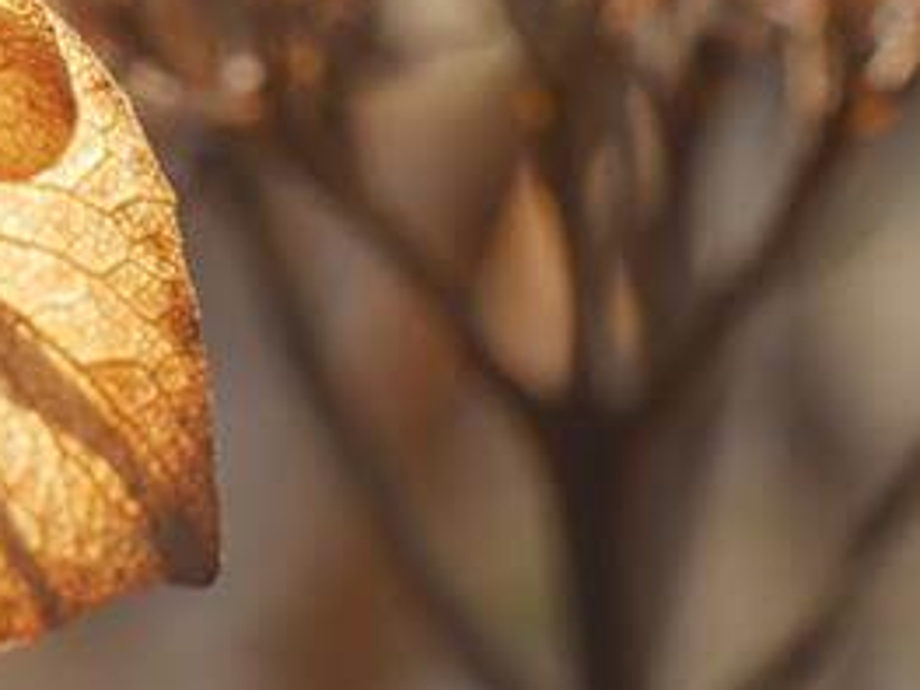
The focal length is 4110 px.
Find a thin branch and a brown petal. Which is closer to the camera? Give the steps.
Thin branch: pixel (386, 488), depth ≈ 16.4 cm
Brown petal: pixel (71, 369), depth ≈ 13.1 cm
Compare the depths: 13.1 < 16.4
Closer to the camera: brown petal
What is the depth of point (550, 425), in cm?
15.8
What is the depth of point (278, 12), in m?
0.155
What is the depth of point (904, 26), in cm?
15.4
